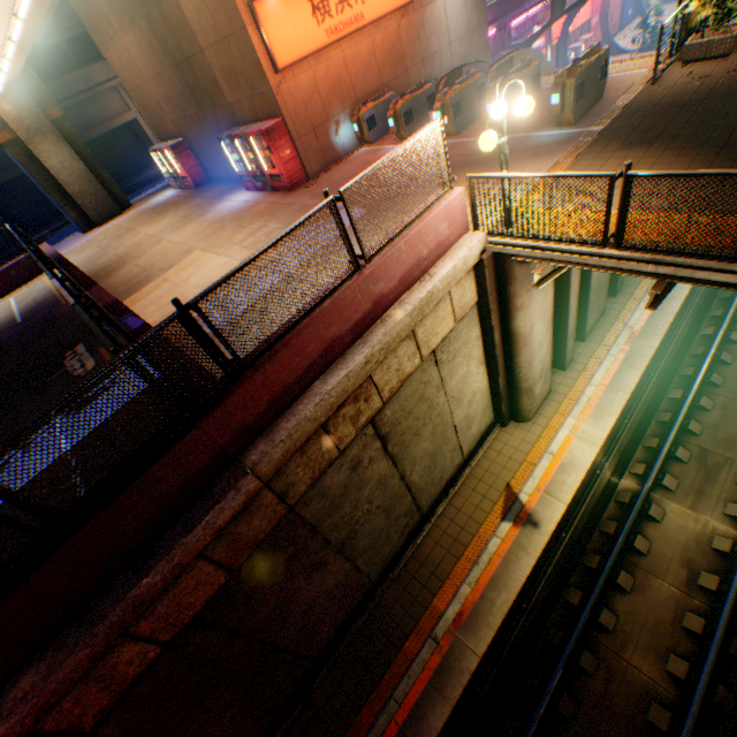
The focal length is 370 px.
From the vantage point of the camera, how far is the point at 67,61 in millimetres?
25359

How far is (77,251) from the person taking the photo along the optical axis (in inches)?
706

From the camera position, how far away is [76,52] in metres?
25.5

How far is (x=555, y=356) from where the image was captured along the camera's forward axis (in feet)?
38.2

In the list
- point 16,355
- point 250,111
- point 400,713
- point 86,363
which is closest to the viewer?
point 400,713

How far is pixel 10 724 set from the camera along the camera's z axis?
3.87 meters

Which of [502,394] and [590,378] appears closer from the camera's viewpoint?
[502,394]

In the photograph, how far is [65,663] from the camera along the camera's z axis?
13.3 ft

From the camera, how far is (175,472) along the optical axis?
464cm

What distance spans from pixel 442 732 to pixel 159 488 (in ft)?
26.0

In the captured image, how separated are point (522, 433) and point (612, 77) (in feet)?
34.9

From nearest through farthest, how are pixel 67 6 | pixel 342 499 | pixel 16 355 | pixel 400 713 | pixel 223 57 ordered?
pixel 342 499 < pixel 400 713 < pixel 16 355 < pixel 223 57 < pixel 67 6

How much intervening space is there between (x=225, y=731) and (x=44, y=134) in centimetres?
2442

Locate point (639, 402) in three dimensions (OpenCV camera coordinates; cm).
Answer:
(826, 103, 1122)

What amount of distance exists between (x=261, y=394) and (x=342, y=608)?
6184 mm

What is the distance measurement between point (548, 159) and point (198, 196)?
15.6 metres

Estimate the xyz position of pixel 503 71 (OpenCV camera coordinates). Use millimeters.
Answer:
(4409, -9663, 12008)

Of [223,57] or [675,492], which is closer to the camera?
[675,492]

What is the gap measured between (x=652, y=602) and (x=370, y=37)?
1891 centimetres

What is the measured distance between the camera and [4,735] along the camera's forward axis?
3.86 m

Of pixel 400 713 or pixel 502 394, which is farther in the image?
pixel 502 394

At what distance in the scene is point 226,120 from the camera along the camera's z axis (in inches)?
560

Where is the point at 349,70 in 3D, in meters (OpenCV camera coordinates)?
(-0.67, -10.48, 12.98)
